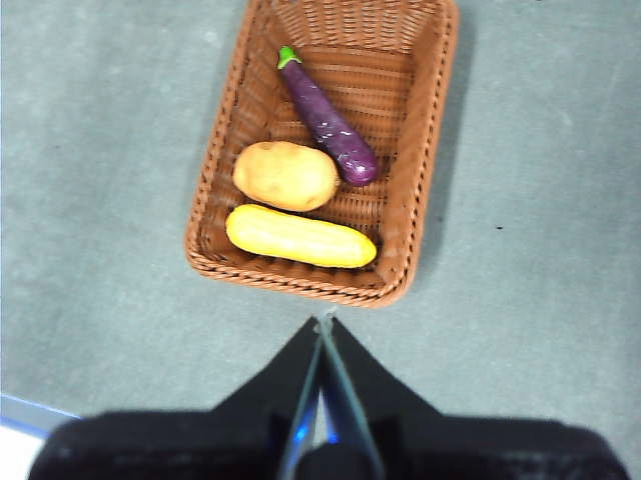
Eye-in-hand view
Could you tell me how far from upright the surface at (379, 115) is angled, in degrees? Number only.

89

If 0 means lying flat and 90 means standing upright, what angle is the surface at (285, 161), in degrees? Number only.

1

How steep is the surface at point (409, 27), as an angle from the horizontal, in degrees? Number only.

74

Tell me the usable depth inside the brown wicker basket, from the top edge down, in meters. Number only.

0.056

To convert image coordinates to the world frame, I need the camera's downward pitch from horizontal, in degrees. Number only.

75

